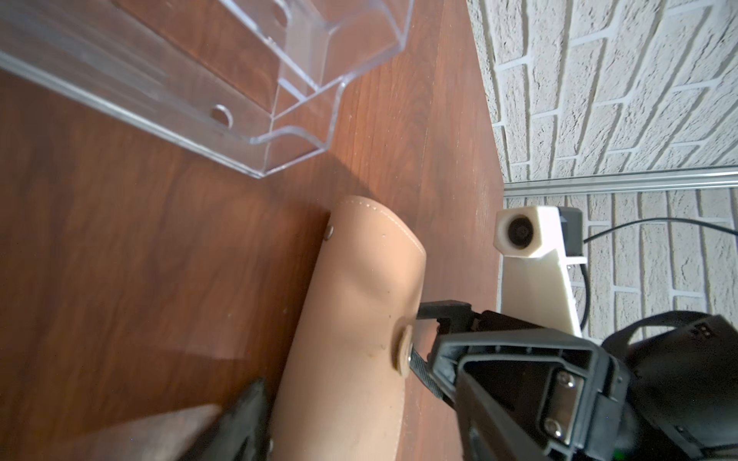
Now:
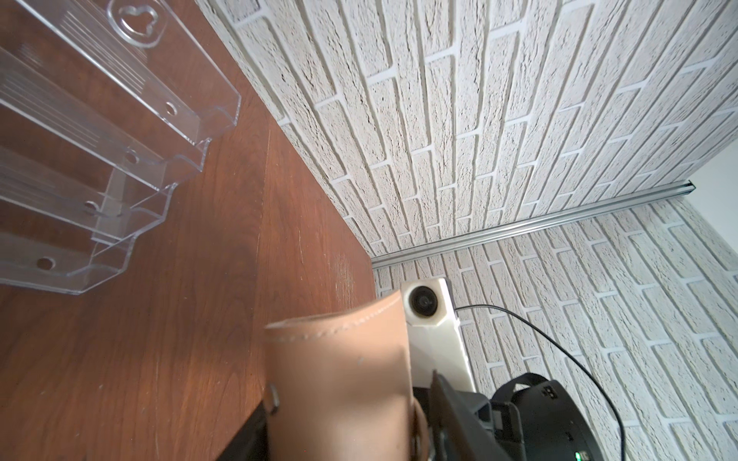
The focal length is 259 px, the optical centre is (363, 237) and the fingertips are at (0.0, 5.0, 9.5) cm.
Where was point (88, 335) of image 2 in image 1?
[272, 240]
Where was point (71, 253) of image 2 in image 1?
[250, 105]
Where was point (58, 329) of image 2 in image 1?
[241, 226]
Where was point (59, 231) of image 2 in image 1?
[239, 55]
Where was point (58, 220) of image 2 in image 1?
[242, 26]
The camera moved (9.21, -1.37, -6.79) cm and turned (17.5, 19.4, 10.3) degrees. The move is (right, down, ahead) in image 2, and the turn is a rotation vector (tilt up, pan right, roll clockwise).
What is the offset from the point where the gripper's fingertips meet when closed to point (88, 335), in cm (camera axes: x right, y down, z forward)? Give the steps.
Same point in image 1: (272, 240)
Lens distortion: small
Without the rotation = (272, 240) rotated by (-17.5, -19.4, -10.3) degrees = (154, 364)
Disparity in x = 154 - 88 = 66 px
Pixels from centre = 154 - 363 = -209 px
Depth = (focal length * move right - pixels from centre * move ahead) / disparity = (259 * 9.21 - (-209) * (-6.79)) / 66 = (2385.39 - 1419.11) / 66 = 966.28 / 66 = 14.6 cm
Right of the camera ≈ -15.6 cm
Down from the camera ≈ 5.2 cm
Offset = (right, down, depth) - fingertips = (-15.6, 5.2, 14.6) - (0.0, 5.0, 9.5) = (-15.6, 0.2, 5.1) cm
Would closing now pinch that exact spot? no
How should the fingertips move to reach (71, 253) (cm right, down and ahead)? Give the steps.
Same point in image 1: (250, 105)
Lens distortion: small
Without the rotation = (250, 105) rotated by (-17.5, -19.4, -10.3) degrees = (122, 207)
Disparity in x = 122 - 71 = 51 px
Pixels from centre = 122 - 363 = -241 px
Depth = (focal length * move right - pixels from centre * move ahead) / disparity = (259 * 9.21 - (-241) * (-6.79)) / 51 = (2385.39 - 1636.39) / 51 = 749 / 51 = 14.7 cm
Right of the camera = (x - centre x) * depth / focal length = (71 - 363) * 14.7 / 259 = -16.6 cm
Down from the camera = (y - centre y) * depth / focal length = (253 - 237) * 14.7 / 259 = 0.9 cm
Offset = (right, down, depth) - fingertips = (-16.6, 0.9, 14.7) - (0.0, 5.0, 9.5) = (-16.6, -4.1, 5.2) cm
Would closing now pinch that exact spot? no
